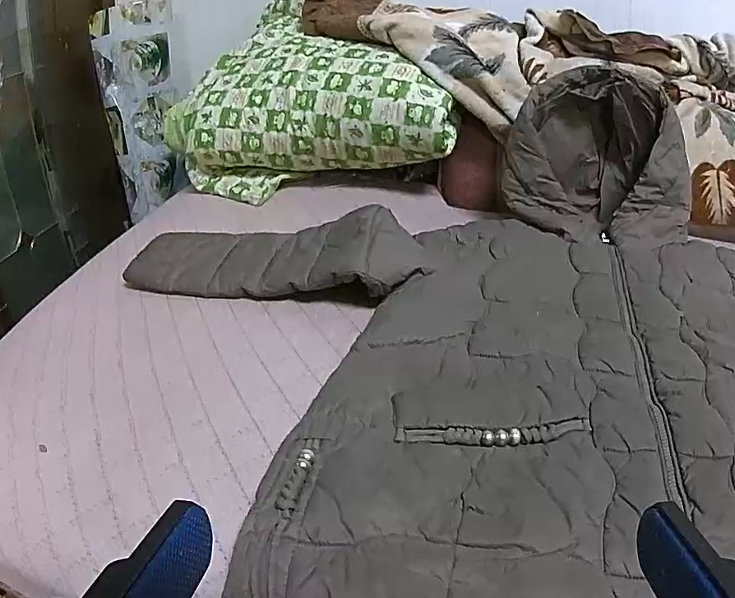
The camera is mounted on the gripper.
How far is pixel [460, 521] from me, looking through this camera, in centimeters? 28.3 cm
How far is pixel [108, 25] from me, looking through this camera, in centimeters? 92.1 cm
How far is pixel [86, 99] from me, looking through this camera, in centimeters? 104.4 cm
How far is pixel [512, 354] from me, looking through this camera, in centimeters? 42.6 cm
